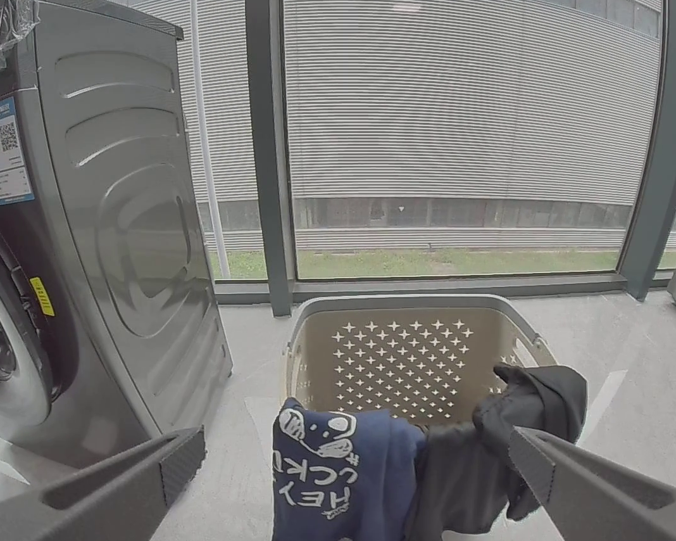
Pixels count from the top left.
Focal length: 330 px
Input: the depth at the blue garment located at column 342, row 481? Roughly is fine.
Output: I'd say 14 inches.
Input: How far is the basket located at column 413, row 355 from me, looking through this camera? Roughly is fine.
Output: Around 24 inches.
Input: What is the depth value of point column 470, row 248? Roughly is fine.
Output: Its depth is about 47 inches.
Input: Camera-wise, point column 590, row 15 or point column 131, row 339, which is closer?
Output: point column 131, row 339
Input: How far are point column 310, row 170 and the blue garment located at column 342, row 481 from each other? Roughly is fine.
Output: roughly 36 inches
